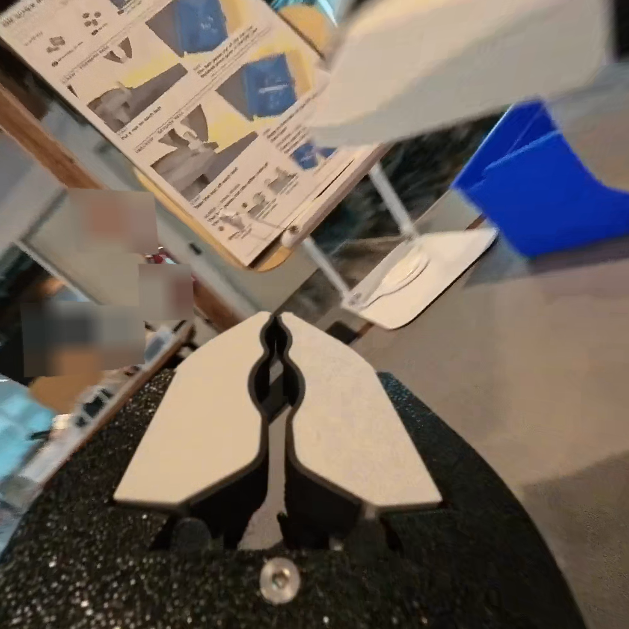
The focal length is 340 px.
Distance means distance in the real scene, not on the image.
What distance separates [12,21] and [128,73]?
0.149 metres

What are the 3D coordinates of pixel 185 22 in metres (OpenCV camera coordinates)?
(-0.172, -0.373, 0.464)

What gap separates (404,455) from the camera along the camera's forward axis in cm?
7.3

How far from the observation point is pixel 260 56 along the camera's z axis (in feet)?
1.561

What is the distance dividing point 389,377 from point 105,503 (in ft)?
0.239

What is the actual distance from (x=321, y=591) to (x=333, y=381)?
0.169 feet

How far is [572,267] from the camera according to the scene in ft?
1.030

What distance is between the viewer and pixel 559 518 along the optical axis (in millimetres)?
180

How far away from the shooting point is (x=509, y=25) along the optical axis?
0.164ft

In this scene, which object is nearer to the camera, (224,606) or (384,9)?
(224,606)

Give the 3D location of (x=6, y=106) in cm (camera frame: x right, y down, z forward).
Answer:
(-189.1, -125.0, 200.4)

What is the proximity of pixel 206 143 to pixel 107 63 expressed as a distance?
160mm

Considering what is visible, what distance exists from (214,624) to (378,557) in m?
0.025

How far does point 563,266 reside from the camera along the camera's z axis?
32.1 centimetres

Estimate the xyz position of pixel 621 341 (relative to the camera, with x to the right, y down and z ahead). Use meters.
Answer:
(0.185, 0.020, 0.235)

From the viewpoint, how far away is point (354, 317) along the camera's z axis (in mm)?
543

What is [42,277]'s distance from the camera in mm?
3486

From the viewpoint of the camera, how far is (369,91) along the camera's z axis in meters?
0.067

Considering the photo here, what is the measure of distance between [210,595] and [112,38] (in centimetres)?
60.3
